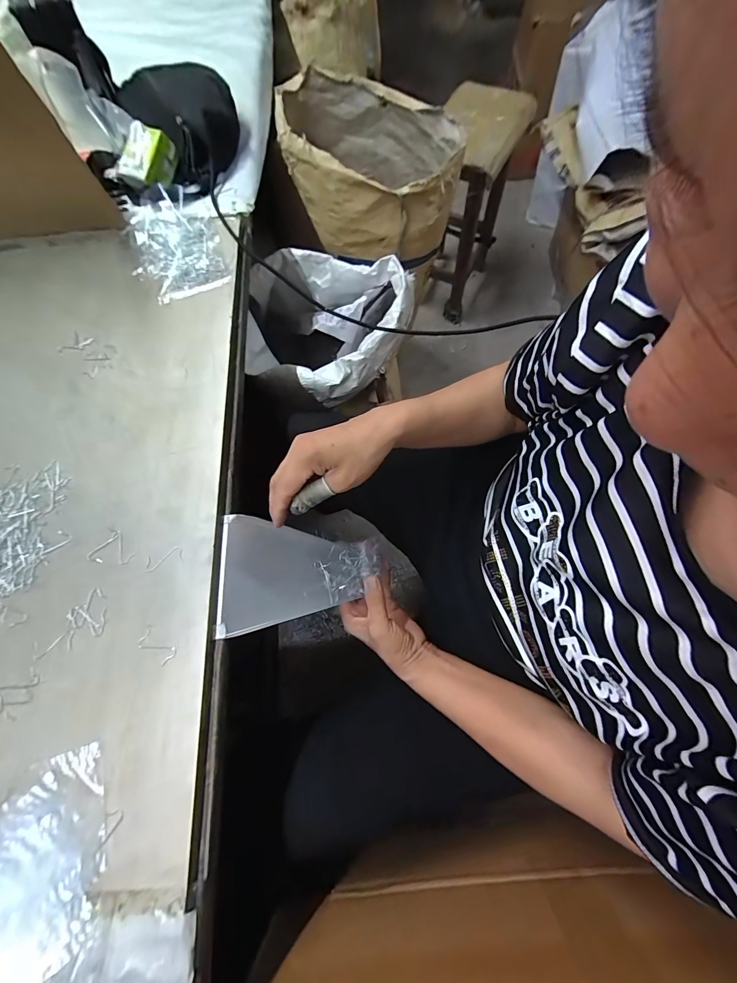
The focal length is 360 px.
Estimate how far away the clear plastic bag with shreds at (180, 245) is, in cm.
47.8
